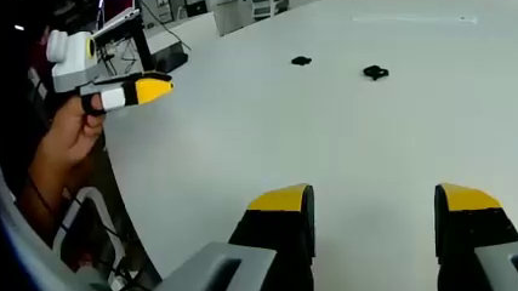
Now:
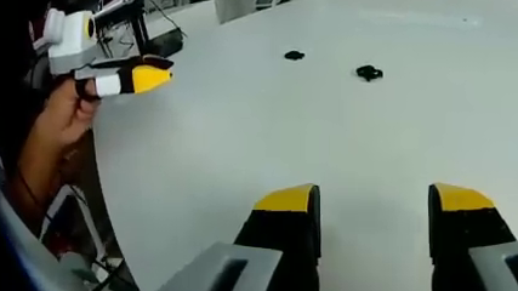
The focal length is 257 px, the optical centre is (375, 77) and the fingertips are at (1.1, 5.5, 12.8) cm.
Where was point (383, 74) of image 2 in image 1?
[388, 73]
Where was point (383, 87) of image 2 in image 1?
[389, 87]
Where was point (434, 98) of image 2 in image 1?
[438, 94]
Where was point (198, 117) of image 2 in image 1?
[204, 126]
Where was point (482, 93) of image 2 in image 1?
[482, 86]
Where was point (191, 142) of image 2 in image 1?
[199, 151]
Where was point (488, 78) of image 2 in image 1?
[488, 71]
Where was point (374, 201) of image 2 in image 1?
[377, 204]
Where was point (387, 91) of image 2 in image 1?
[392, 91]
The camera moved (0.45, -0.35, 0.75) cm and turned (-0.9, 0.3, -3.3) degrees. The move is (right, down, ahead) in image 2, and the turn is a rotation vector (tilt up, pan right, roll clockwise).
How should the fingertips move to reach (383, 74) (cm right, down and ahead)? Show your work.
Same point in image 1: (388, 73)
Lens distortion: small
Without the rotation = (388, 73) rotated by (0.9, -0.3, 3.3) degrees = (387, 70)
Disparity in x = 387 - 383 = 4 px, too small to triangulate
Estimated depth ≈ 29.0 cm
Right of the camera = (x - centre x) * depth / focal length = (383 - 375) * 29.0 / 257 = 0.9 cm
Down from the camera = (y - centre y) * depth / focal length = (74 - 77) * 29.0 / 257 = -0.3 cm
From the fingertips = (right, down, depth) - fingertips = (0.9, -0.3, 29.0) - (1.1, 5.5, 12.8) = (-0.2, -5.8, 16.2) cm
Between the fingers? no
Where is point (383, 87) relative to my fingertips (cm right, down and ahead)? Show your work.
Same point in image 1: (389, 87)
Lens distortion: small
Without the rotation = (389, 87) rotated by (0.9, -0.3, 3.3) degrees = (387, 84)
Disparity in x = 387 - 383 = 4 px, too small to triangulate
Estimated depth ≈ 27.2 cm
Right of the camera ≈ 0.9 cm
Down from the camera ≈ 1.2 cm
From the fingertips = (right, down, depth) - fingertips = (0.9, 1.2, 27.2) - (1.1, 5.5, 12.8) = (-0.2, -4.3, 14.4) cm
Between the fingers? no
